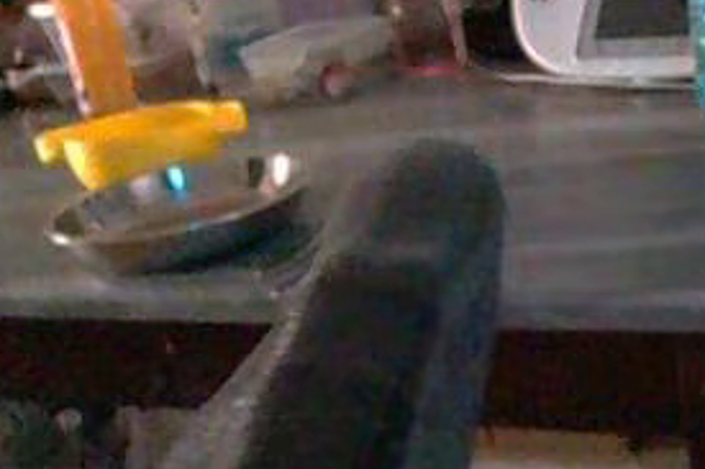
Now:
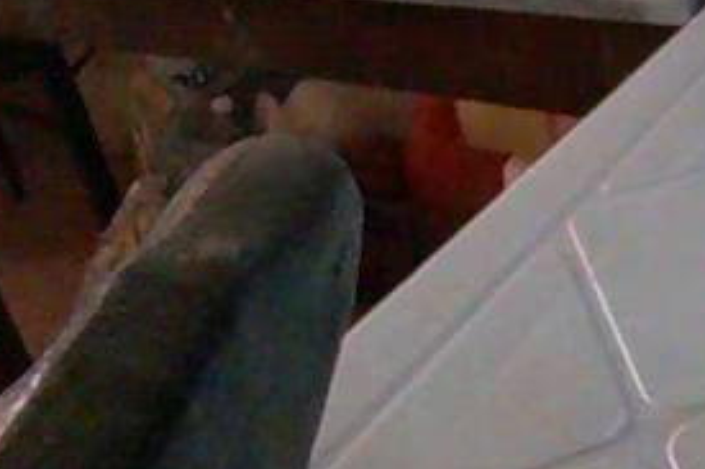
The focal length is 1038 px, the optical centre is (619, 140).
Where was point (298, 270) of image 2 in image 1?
on the gripper
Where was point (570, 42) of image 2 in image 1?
[647, 360]
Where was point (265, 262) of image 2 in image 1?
on the gripper
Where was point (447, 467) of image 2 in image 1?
out of view
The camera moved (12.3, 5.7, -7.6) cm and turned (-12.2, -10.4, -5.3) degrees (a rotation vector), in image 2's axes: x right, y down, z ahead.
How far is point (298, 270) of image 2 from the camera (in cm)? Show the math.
Same point in image 1: it moves with the camera, so can't triangulate
Depth by eye ≈ 8.2 cm
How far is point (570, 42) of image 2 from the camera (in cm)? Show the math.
Same point in image 1: (647, 360)
Lens distortion: small
Corrected for the turn = (647, 360) rotated by (12.2, 10.4, 5.3) degrees = (826, 148)
Parallax in x = 826 - 570 = 256 px
Pixels from centre = 826 - 619 = 207 px
Depth = (focal length * move right - pixels from centre * move ahead) / parallax = (1038 * 12.3 - 207 * (-7.6)) / 256 = (12767.4 - (-1573.2)) / 256 = 14340.6 / 256 = 56.0 cm
